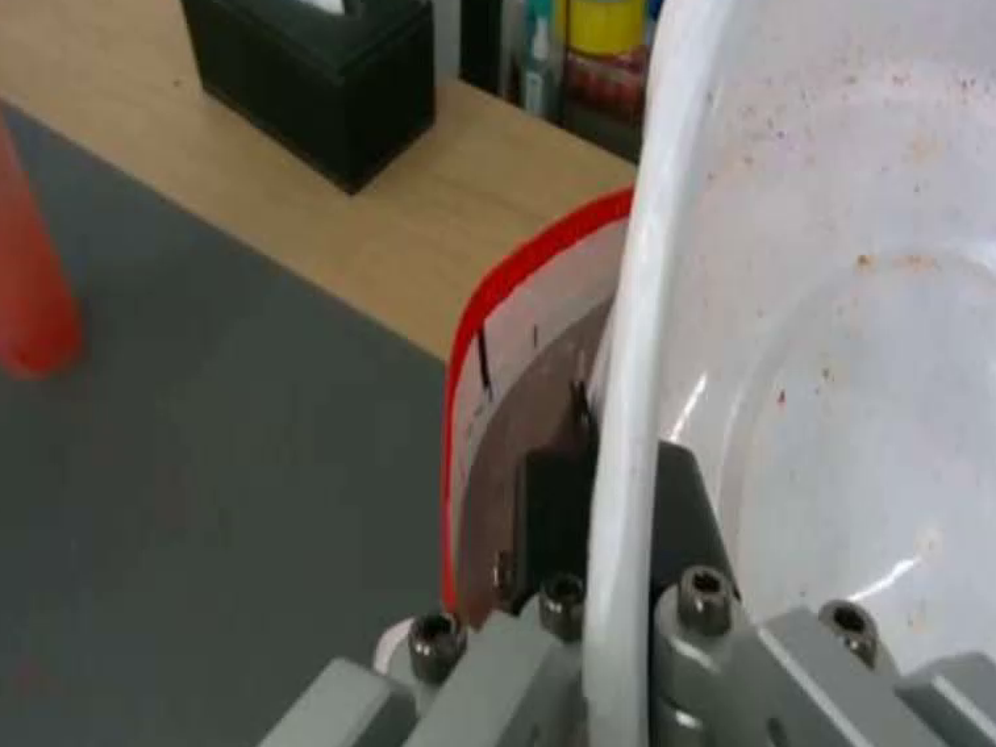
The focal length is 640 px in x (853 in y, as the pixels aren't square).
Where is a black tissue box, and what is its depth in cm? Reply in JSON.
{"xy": [338, 87], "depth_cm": 52.3}
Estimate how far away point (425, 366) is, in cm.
50.5
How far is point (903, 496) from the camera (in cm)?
16.8
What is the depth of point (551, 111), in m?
0.893
